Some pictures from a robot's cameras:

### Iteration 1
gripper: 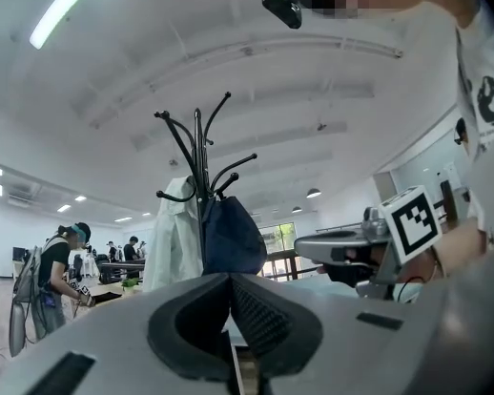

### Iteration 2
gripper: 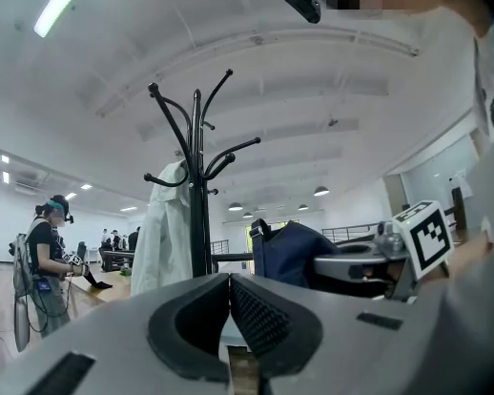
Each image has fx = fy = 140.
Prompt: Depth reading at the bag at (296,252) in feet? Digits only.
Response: 0.6

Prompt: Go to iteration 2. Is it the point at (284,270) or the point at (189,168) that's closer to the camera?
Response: point at (284,270)

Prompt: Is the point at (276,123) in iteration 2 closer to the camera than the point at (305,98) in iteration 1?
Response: no

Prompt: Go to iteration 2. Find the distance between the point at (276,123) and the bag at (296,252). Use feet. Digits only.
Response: 11.5

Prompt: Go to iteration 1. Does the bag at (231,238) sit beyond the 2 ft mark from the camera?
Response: no

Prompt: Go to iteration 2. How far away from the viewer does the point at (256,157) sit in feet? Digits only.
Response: 14.0

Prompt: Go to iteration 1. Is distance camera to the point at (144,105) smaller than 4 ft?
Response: no

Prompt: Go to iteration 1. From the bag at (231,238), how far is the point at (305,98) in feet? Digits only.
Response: 10.7

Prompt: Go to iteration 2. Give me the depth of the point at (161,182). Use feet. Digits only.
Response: 1.1

